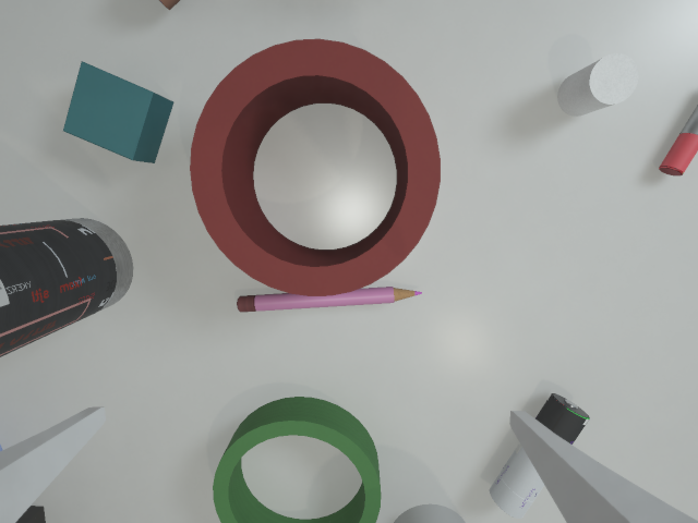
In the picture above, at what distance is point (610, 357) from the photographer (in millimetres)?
216

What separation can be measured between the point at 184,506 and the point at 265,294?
15.2 centimetres

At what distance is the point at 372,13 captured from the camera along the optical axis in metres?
0.187

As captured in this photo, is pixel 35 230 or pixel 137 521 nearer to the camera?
pixel 35 230

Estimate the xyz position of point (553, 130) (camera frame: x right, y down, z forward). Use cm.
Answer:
(10.5, -6.7, 19.5)

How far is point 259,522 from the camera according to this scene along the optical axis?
227 millimetres

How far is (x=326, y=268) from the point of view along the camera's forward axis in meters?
0.162

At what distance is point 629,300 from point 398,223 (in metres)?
0.149

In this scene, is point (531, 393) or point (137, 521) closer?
point (531, 393)

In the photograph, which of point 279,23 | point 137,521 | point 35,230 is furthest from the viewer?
point 137,521

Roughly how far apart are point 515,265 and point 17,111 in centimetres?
27.6

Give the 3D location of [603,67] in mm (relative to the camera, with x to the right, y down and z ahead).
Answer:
(109, -84, 164)

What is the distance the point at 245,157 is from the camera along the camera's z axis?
0.605 ft

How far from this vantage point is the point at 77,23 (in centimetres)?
19.1

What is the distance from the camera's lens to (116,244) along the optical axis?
203 millimetres

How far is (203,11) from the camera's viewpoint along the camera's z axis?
0.189 meters

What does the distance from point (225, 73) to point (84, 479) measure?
0.850 ft
